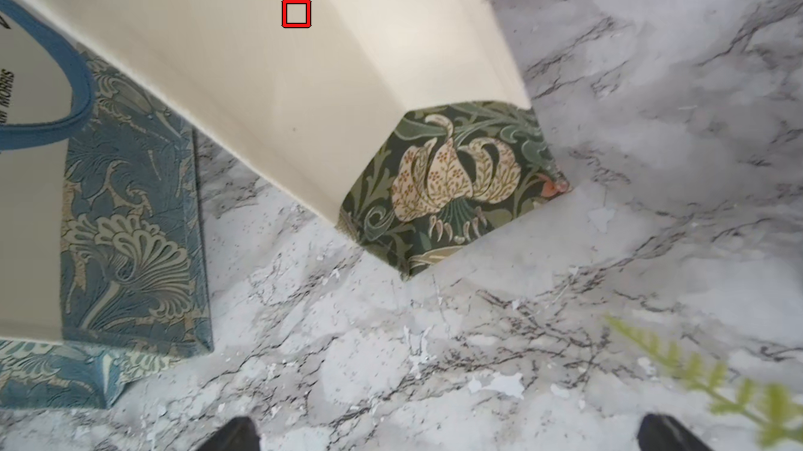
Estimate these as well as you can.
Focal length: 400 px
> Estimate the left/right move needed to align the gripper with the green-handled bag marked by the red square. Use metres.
left: 0.051
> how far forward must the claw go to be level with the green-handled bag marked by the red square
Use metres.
0.090
